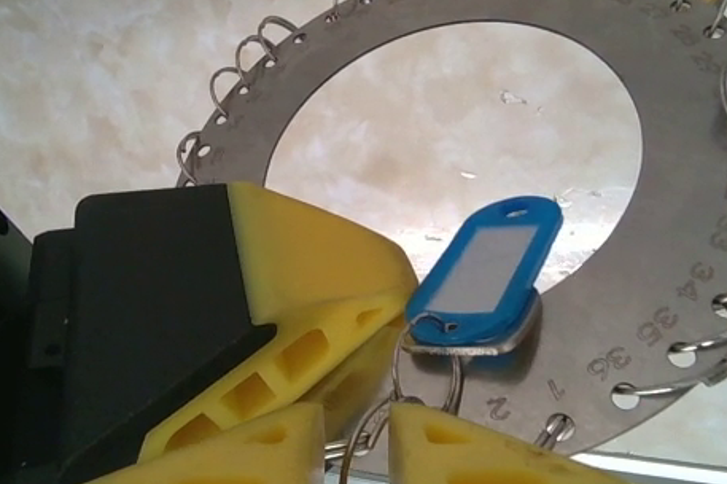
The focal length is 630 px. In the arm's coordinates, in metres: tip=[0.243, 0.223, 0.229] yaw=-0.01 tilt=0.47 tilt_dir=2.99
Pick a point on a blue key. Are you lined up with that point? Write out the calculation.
Blue key: at (489, 269)
Spot straight below the gripper: (578, 108)
Offset right in the picture ~ 0.009 m, after correcting for the viewing angle (in raw pixels, the point is left of the landing spot)
Offset up in the picture ~ 0.011 m, after correcting for the viewing angle (in raw pixels, the point is below the landing spot)
Picture right, in the arm's axes = (cos(yaw), sin(yaw)) = (cos(-0.01), sin(-0.01)) = (1.000, -0.010)
Picture up, in the arm's axes = (-sin(yaw), cos(yaw)) = (0.010, 1.000)
Move = offset right * picture right + offset up * picture up = 0.009 * (1.000, -0.010) + 0.011 * (0.010, 1.000) = (0.009, 0.011) m
Target = tip + move = (0.243, 0.223) + (0.009, 0.011) = (0.252, 0.234) m
Distance to move = sqrt(0.009**2 + 0.011**2) = 0.014 m
Lined up (within 0.02 m)? 0.014 < 0.02, so yes
